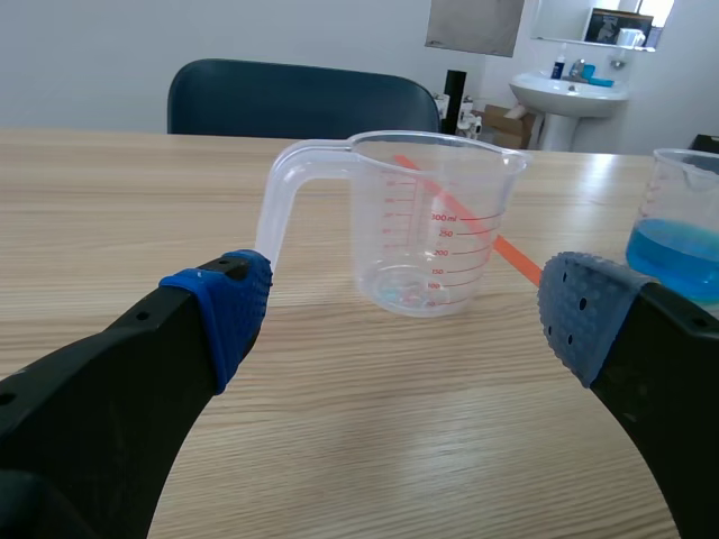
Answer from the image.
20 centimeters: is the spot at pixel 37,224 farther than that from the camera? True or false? True
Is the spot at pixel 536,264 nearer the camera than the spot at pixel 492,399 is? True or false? False
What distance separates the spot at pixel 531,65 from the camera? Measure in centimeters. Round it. 231
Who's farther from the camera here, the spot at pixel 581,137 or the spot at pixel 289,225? spot at pixel 581,137
